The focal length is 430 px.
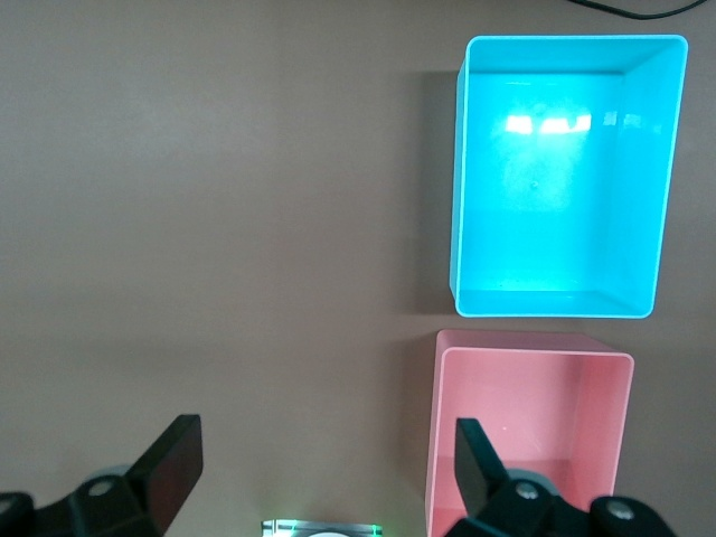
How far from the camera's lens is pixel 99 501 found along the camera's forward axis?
0.101 meters

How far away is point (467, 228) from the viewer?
24.09 inches

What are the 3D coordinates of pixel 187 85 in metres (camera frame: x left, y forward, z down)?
(0.234, 0.581, -0.250)

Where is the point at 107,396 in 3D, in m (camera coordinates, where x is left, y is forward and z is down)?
(0.396, 0.672, 0.198)

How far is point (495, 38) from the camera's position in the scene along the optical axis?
1.570 feet

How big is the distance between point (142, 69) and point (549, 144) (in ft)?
1.841

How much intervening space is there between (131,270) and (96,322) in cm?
10.2

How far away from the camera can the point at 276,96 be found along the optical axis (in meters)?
0.581

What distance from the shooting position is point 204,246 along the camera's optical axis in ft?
2.042

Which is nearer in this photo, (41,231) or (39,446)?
(41,231)

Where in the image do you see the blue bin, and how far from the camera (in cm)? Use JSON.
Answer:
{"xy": [565, 67], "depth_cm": 55.4}

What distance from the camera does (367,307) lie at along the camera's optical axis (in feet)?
2.079

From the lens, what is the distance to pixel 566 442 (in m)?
0.660

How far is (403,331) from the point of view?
2.098 ft

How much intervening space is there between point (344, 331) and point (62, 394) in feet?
1.501

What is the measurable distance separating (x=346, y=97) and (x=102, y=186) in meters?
0.366

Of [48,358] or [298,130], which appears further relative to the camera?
[48,358]

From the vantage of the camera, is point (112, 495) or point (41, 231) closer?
point (112, 495)
